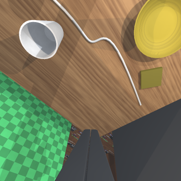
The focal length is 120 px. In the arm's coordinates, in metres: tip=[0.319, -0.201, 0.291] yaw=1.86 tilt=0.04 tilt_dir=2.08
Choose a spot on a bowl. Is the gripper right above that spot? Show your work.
Bowl: pixel (165, 26)
Where the gripper would land: (95, 46)
Offset right in the picture ≈ 0.186 m
Offset up in the picture ≈ 0.053 m
Picture right, in the arm's axes = (cos(yaw), sin(yaw)) = (cos(1.86), sin(1.86)) = (-0.285, 0.958)
Picture up, in the arm's axes = (-sin(yaw), cos(yaw)) = (-0.958, -0.285)
Move = offset right * picture right + offset up * picture up = 0.186 * (-0.285, 0.958) + 0.053 * (-0.958, -0.285) = (-0.104, 0.163) m
Goal = tip + move = (0.319, -0.201) + (-0.104, 0.163) = (0.215, -0.038) m
Length of the move = sqrt((-0.104)^2 + 0.163^2) = 0.193 m
Lined up (within 0.02 m)? 0.193 >= 0.02, so no
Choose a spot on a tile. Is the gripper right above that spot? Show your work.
Tile: pixel (151, 77)
Where the gripper would land: (95, 46)
Offset right in the picture ≈ 0.184 m
Offset up in the picture ≈ -0.097 m
Picture right, in the arm's axes = (cos(yaw), sin(yaw)) = (cos(1.86), sin(1.86)) = (-0.285, 0.958)
Picture up, in the arm's axes = (-sin(yaw), cos(yaw)) = (-0.958, -0.285)
Move = offset right * picture right + offset up * picture up = 0.184 * (-0.285, 0.958) + (-0.097) * (-0.958, -0.285) = (0.040, 0.204) m
Goal = tip + move = (0.319, -0.201) + (0.040, 0.204) = (0.359, 0.003) m
Length of the move = sqrt(0.040^2 + 0.204^2) = 0.208 m
Lined up (within 0.02 m)? 0.208 >= 0.02, so no
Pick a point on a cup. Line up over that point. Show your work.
Cup: pixel (41, 37)
Where the gripper would land: (95, 46)
Offset right in the picture ≈ -0.136 m
Offset up in the picture ≈ 0.028 m
Picture right, in the arm's axes = (cos(yaw), sin(yaw)) = (cos(1.86), sin(1.86)) = (-0.285, 0.958)
Picture up, in the arm's axes = (-sin(yaw), cos(yaw)) = (-0.958, -0.285)
Move = offset right * picture right + offset up * picture up = -0.136 * (-0.285, 0.958) + 0.028 * (-0.958, -0.285) = (0.012, -0.138) m
Goal = tip + move = (0.319, -0.201) + (0.012, -0.138) = (0.331, -0.339) m
Length of the move = sqrt(0.012^2 + (-0.138)^2) = 0.139 m
Lined up already (within 0.02 m)? 0.139 >= 0.02, so no
